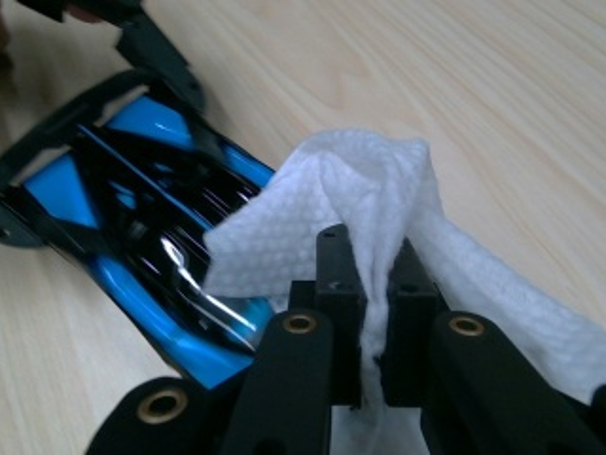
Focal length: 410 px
> How far back from the lens is the crumpled white wipe at [341, 190] in cm? Reply in plain English.
Approximately 9.2 cm.
> Between the car at [135, 236] and the point at [455, 120], which is nearer the lens? Reply in plain English.
the car at [135, 236]
> does the point at [6, 35] sit closer to the lens than the point at [142, 146] does
No.
> What distance separates the crumpled white wipe at [341, 190] from the car at [135, 236] in cm? Reply in plain English.
Close to 6.8 cm.
> Which is nearer in depth, the point at [120, 383] or the point at [135, 400]? Reply in plain English.
Should be the point at [135, 400].
> What's the range from the camera to the point at [84, 209] in cm? Reply in plain English.
That's 12.9 cm.
> What's the distance to the point at [411, 317] from the camera position in cm? Reply in plain English.
About 7.1 cm.
> Distance from the point at [6, 35] to the point at [142, 146] in cm? Reply in plain English.
Close to 12.8 cm.
